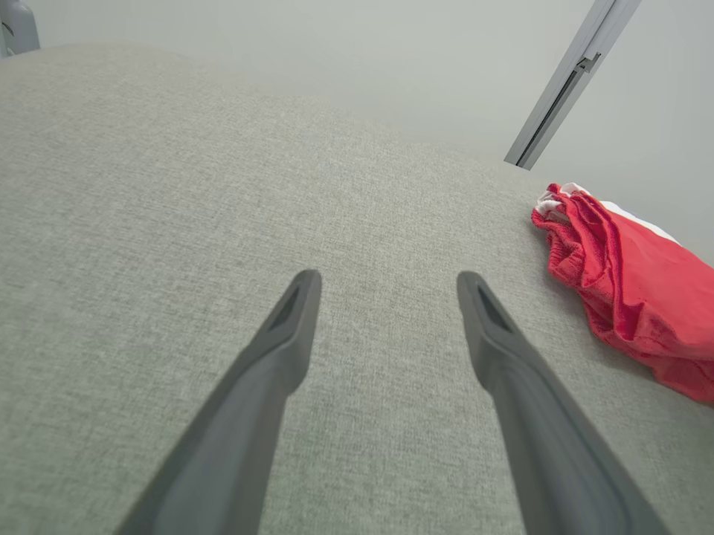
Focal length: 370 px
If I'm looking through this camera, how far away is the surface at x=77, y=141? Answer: 23.2 centimetres
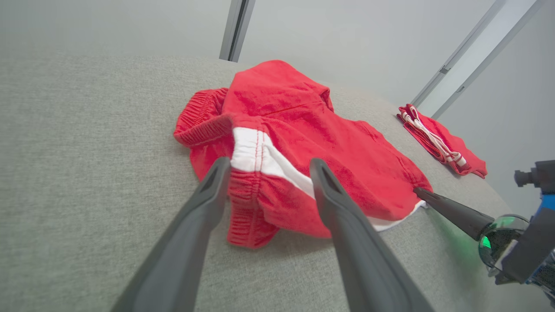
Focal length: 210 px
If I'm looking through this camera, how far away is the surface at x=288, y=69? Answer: 28.4 centimetres
